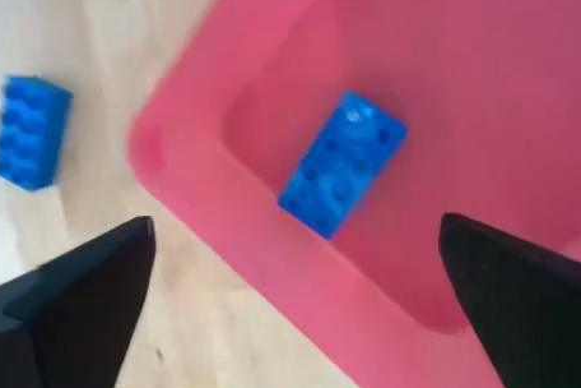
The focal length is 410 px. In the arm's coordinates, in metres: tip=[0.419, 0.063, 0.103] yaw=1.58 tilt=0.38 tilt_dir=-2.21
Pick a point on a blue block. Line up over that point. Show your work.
Blue block: pixel (357, 141)
Spot straight below the gripper: (339, 188)
Error right in the image ≈ 0.008 m
Error up in the image ≈ 0.022 m
Image right, in the arm's axes = (cos(yaw), sin(yaw)) = (cos(1.58), sin(1.58)) = (-0.009, 1.000)
Image up, in the arm's axes = (-sin(yaw), cos(yaw)) = (-1.000, -0.009)
Move = error right * image right + error up * image up = 0.008 * (-0.009, 1.000) + 0.022 * (-1.000, -0.009) = (-0.022, 0.008) m
Goal = tip + move = (0.419, 0.063) + (-0.022, 0.008) = (0.397, 0.071) m
Length of the move = sqrt((-0.022)^2 + 0.008^2) = 0.023 m
Lined up before the move (within 0.02 m)? 0.023 >= 0.02, so no
